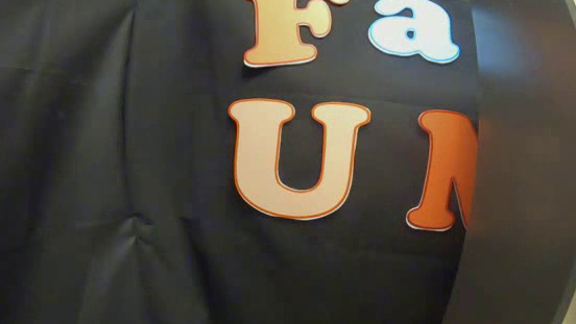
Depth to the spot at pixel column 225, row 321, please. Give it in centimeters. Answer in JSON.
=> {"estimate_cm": 82.7}
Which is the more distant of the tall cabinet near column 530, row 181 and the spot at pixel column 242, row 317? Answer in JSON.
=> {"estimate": "spot at pixel column 242, row 317"}
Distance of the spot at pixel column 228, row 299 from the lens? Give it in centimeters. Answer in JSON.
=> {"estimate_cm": 81.5}
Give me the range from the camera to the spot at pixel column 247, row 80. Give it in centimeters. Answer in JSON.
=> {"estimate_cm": 82.1}
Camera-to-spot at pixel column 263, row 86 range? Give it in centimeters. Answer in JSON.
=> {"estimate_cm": 81.4}
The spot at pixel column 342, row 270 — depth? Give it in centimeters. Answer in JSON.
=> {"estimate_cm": 74.6}
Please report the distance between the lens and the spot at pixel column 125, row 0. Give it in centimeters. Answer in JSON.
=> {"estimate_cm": 80.1}
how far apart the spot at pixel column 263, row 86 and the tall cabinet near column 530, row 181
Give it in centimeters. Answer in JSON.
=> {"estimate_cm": 63.4}
